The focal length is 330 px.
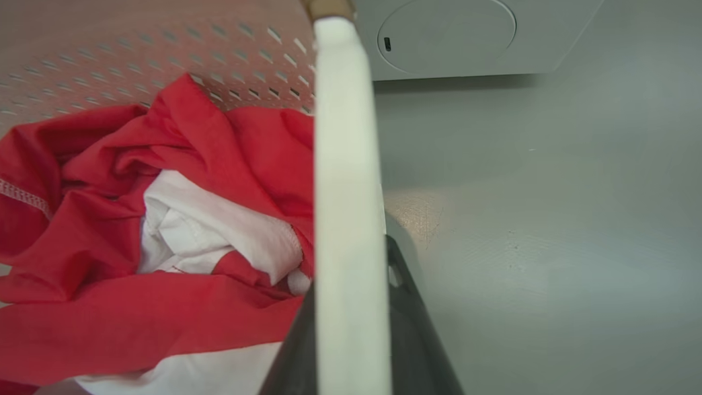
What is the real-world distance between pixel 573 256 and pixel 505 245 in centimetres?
5.4

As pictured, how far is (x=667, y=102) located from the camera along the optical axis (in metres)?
0.268

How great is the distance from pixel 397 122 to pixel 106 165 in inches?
8.78

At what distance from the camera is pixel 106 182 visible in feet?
0.627

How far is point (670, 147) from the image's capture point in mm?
258

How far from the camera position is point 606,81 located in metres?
0.284

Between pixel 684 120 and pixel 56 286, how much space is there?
0.449 meters

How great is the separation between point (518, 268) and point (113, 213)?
284mm

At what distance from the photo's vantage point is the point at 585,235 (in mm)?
259

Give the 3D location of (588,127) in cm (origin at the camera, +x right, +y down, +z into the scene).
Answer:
(20.8, -6.2, 28.2)

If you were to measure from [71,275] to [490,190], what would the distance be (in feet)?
0.949

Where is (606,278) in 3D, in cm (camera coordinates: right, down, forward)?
(20.3, 6.3, 24.1)

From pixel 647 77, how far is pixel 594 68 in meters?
0.045

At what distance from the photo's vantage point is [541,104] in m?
0.299

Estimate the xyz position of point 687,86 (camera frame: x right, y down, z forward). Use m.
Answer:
(0.291, -0.098, 0.269)

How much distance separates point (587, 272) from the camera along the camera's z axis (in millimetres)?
248

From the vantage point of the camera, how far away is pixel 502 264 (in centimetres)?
26.7

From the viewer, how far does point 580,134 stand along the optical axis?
11.13 inches
